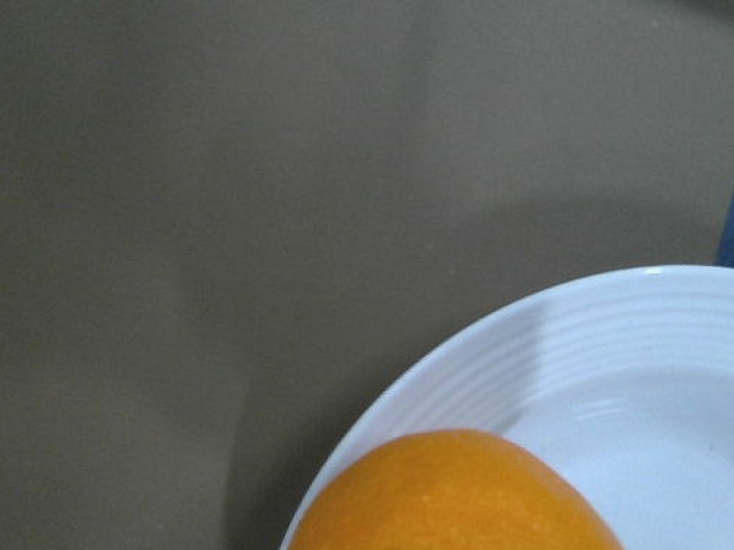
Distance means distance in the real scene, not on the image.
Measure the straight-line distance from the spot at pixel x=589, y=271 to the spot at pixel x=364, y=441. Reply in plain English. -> Approximately 3.6 in.
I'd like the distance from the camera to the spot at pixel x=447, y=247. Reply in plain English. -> Maybe 8.2 in.
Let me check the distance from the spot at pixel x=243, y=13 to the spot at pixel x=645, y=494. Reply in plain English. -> My estimate is 7.4 in.
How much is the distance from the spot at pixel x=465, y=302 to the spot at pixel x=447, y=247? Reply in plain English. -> Somewhere around 0.7 in.
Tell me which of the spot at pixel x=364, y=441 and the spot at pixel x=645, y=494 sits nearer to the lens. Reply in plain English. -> Should be the spot at pixel x=364, y=441.
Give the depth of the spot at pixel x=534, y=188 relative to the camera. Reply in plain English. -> Its depth is about 8.2 in.
